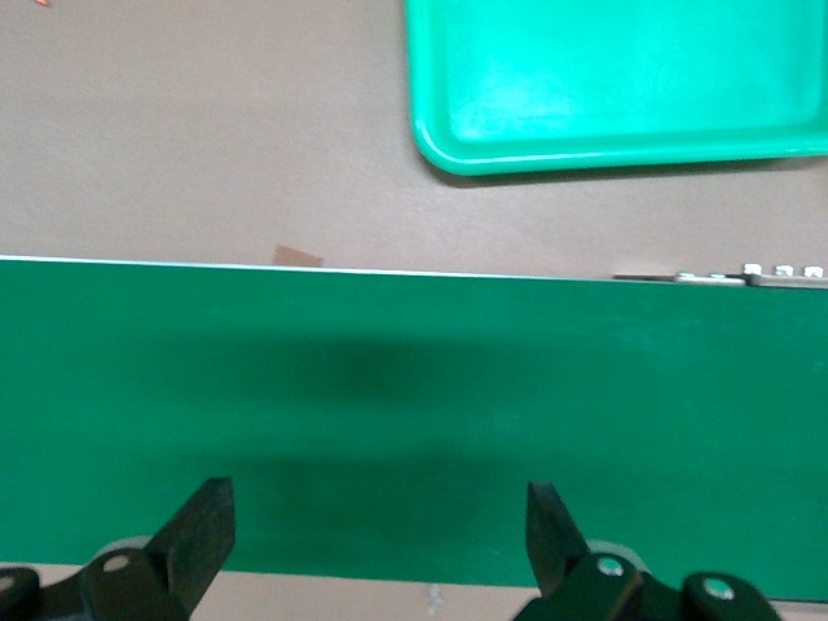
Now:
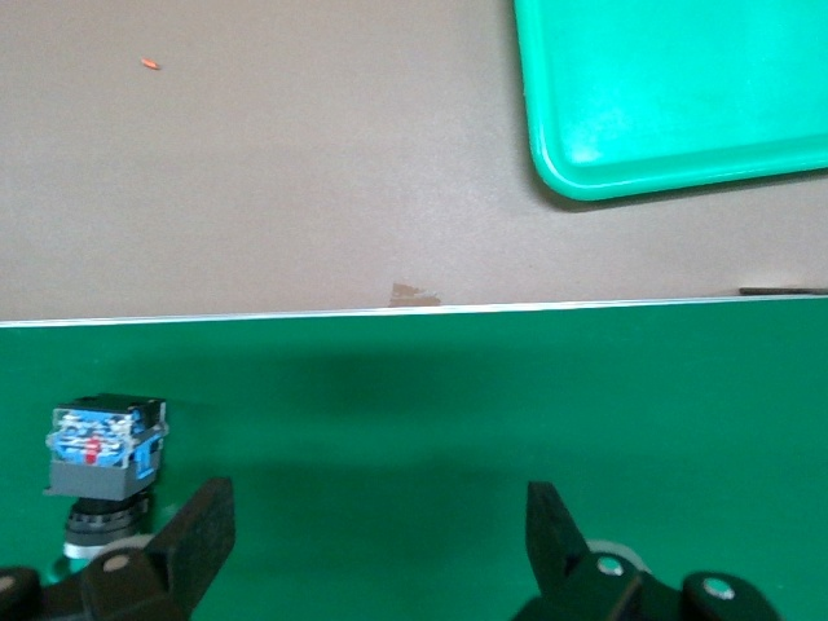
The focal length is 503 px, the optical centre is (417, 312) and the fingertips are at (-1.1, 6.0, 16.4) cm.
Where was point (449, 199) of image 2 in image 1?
[336, 165]
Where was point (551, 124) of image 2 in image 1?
[433, 97]
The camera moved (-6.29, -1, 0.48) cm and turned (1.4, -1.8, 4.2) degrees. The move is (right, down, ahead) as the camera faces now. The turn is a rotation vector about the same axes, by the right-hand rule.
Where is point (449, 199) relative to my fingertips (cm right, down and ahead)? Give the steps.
In image 1: (336, 165)
Lens distortion: small
With the camera's turn undone = (336, 165) rotated by (-1.4, 1.8, -4.2) degrees = (343, 185)
Shift in x = 343 - 449 = -106 px
Pixels from centre = 343 - 417 = -74 px
Depth = (focal length × move right - pixels from centre × move ahead) / shift = (503 × (-6.29) - (-74) × 0.48) / (-106) = (-3163.87 - (-35.52)) / (-106) = -3128.35 / (-106) = 29.5 cm
Right of the camera = (x - centre x) × depth / focal length = (449 - 417) × 29.5 / 503 = 1.9 cm
Down from the camera = (y - centre y) × depth / focal length = (199 - 312) × 29.5 / 503 = -6.6 cm
Offset = (right, down, depth) - fingertips = (1.9, -6.6, 29.5) - (-1.1, 6.0, 16.4) = (3.0, -12.6, 13.1) cm
Would closing now pinch that exact spot? no
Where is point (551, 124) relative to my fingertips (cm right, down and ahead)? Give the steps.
In image 1: (433, 97)
Lens distortion: small
With the camera's turn undone = (433, 97) rotated by (-1.4, 1.8, -4.2) degrees = (433, 110)
Shift in x = 433 - 551 = -118 px
Pixels from centre = 433 - 417 = 16 px
Depth = (focal length × move right - pixels from centre × move ahead) / shift = (503 × (-6.29) - 16 × 0.48) / (-118) = (-3163.87 - 7.68) / (-118) = -3171.55 / (-118) = 26.9 cm
Right of the camera = (x - centre x) × depth / focal length = (551 - 417) × 26.9 / 503 = 7.2 cm
Down from the camera = (y - centre y) × depth / focal length = (124 - 312) × 26.9 / 503 = -10.1 cm
Offset = (right, down, depth) - fingertips = (7.2, -10.1, 26.9) - (-1.1, 6.0, 16.4) = (8.3, -16.1, 10.5) cm
Would closing now pinch that exact spot? no
